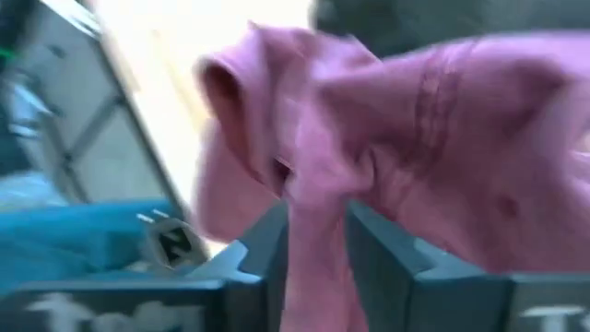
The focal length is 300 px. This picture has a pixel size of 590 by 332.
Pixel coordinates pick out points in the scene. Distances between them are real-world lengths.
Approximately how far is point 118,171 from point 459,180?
6.201ft

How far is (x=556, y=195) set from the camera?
0.11m

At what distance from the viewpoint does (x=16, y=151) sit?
194.2cm

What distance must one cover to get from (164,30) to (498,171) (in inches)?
13.93

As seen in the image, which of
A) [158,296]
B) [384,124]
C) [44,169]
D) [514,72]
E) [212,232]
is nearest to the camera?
[158,296]

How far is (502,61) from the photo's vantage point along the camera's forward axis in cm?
11.6

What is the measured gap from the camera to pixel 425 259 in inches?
2.51

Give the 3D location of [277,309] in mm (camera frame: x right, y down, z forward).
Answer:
(-4, 38, 81)

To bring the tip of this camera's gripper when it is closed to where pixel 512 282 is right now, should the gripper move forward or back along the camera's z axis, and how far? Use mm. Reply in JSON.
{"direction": "back", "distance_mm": 73}

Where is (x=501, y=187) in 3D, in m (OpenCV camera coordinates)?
(0.090, 0.009, 0.130)

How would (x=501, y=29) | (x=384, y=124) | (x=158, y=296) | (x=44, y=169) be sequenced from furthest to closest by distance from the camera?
(x=44, y=169) → (x=501, y=29) → (x=384, y=124) → (x=158, y=296)

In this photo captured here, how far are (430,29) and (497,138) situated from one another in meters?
0.10

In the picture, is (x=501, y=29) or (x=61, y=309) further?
(x=501, y=29)

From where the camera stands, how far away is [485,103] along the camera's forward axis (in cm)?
12.2

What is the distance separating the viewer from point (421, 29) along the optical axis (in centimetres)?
19.6

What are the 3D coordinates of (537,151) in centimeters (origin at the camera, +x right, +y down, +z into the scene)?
(9.6, -0.6, 11.7)

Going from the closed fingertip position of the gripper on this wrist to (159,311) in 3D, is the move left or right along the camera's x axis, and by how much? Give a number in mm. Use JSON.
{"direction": "left", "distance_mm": 26}

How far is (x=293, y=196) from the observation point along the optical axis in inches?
5.56

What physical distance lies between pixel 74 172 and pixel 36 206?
11.18 inches

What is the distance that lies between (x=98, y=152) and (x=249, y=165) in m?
1.92

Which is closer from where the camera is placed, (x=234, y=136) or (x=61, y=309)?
(x=61, y=309)

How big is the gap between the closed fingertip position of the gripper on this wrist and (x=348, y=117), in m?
0.06

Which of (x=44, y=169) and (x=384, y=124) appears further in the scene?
(x=44, y=169)

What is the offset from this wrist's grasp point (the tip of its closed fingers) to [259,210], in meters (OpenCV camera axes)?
(-0.039, 0.018, 0.141)

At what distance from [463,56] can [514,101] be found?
27 millimetres

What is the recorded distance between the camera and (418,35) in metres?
0.20

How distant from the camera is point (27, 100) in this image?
78.07 inches
